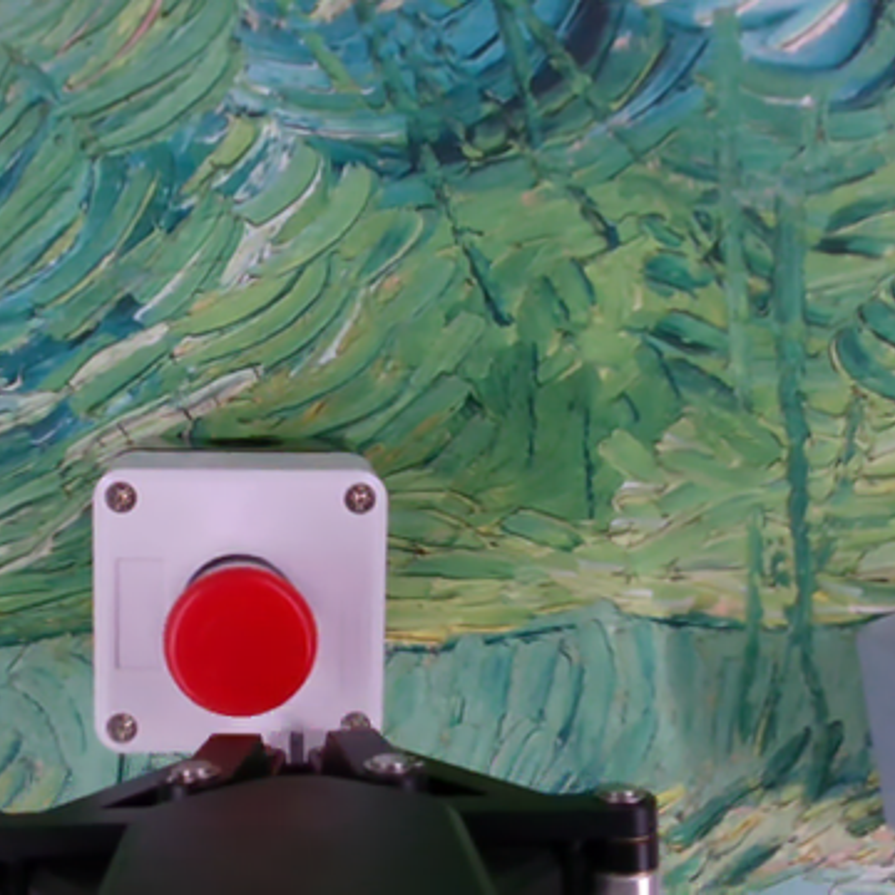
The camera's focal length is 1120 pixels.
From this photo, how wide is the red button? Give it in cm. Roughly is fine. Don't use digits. three centimetres
